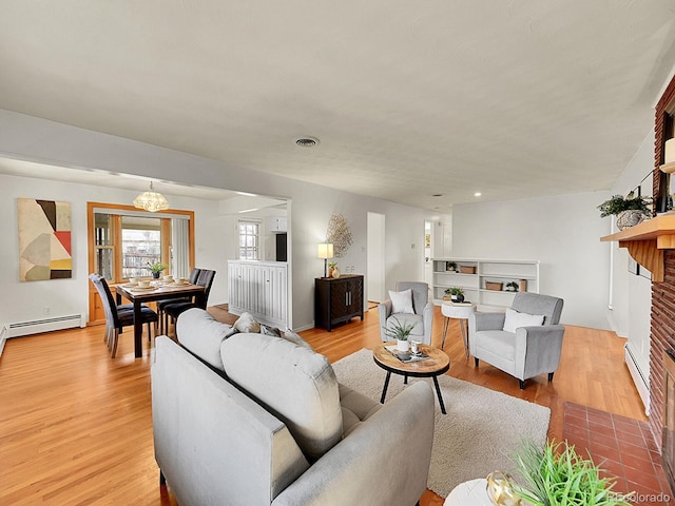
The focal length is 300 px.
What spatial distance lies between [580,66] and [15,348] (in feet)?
20.8

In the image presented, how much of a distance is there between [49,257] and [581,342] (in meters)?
8.00

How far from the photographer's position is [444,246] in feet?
30.9

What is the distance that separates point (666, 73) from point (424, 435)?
2.42 meters

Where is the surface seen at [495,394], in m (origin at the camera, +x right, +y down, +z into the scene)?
(1.43, 1.29, 2.69)

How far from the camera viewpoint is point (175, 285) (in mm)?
4543

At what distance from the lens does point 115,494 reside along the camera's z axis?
1.63m

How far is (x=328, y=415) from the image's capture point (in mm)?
1111

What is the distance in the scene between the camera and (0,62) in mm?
1624

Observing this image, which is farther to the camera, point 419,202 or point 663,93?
point 419,202

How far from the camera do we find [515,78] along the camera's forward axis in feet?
5.77

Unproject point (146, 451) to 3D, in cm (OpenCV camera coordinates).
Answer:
(-128, 133, 198)

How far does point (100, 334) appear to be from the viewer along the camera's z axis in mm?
4461

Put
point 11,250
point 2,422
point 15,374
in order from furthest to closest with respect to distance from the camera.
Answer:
point 11,250 → point 15,374 → point 2,422

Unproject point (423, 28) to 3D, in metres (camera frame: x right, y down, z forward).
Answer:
(0.39, -1.03, 1.36)

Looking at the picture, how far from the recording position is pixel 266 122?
243 cm

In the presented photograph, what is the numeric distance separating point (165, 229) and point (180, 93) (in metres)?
5.13

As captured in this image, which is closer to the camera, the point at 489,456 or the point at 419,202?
the point at 489,456

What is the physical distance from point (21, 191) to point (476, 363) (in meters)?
6.59

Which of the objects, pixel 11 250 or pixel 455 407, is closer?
pixel 455 407

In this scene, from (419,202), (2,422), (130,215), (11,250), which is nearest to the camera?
(2,422)

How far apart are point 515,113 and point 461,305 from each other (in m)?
2.38

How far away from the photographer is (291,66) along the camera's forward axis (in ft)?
5.46
